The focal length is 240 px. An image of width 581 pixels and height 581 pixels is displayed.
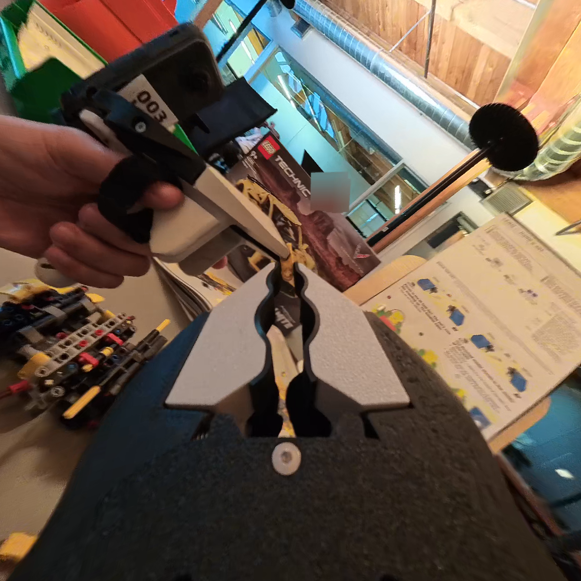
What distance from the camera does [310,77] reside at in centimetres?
435.7

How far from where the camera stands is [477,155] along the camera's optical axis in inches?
54.06

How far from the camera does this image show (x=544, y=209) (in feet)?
9.938

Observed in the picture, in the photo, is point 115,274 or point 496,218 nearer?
point 115,274

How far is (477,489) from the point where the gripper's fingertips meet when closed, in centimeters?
12.3

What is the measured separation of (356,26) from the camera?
4301 millimetres

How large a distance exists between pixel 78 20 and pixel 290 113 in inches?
190.83

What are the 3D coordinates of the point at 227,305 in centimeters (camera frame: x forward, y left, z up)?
(9.9, 2.6, -0.6)

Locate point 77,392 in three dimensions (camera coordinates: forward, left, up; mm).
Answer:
(176, 154, -73)

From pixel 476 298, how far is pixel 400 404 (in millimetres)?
513

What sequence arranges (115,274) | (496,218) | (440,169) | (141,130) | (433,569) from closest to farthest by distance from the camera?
(433,569), (141,130), (115,274), (496,218), (440,169)

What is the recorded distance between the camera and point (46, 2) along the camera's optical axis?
2.012 ft

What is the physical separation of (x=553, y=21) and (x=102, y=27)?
8.825ft

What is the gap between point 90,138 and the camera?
0.135m

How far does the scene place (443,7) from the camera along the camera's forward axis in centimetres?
257.5

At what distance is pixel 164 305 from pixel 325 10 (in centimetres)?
514.9

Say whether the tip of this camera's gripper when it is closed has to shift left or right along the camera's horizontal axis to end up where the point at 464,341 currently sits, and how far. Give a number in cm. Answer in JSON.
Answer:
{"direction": "right", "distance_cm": 31.2}

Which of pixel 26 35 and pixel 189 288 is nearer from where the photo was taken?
pixel 189 288

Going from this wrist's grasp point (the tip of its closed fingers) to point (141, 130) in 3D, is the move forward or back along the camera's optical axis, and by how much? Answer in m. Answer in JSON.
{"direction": "back", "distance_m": 0.024}

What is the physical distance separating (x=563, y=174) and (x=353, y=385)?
4.546 meters

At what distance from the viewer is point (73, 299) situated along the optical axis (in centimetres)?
20.8

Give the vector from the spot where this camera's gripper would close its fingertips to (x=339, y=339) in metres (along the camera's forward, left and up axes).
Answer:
(-0.069, -0.018, -0.032)

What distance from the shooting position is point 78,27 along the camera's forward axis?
0.643m

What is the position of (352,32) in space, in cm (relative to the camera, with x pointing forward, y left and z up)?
(324.6, -82.8, 343.9)

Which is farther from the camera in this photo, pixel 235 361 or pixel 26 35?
pixel 26 35

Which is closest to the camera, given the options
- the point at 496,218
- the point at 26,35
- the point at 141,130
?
the point at 141,130

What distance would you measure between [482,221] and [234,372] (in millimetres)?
4273
